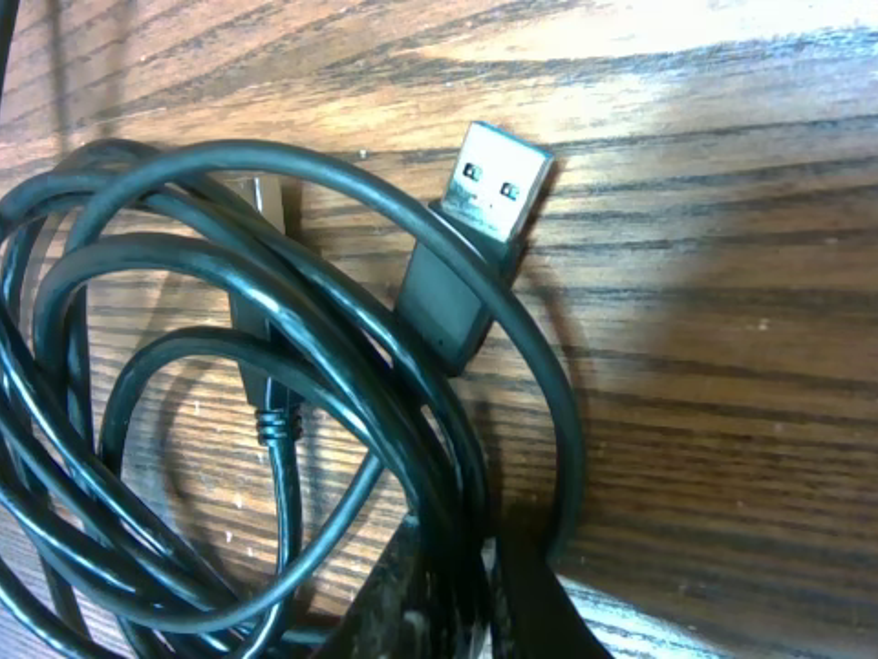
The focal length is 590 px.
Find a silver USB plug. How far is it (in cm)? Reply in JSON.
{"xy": [505, 165], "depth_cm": 8.5}
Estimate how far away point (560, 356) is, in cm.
9.1
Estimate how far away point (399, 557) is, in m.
0.075
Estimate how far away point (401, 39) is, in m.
0.093
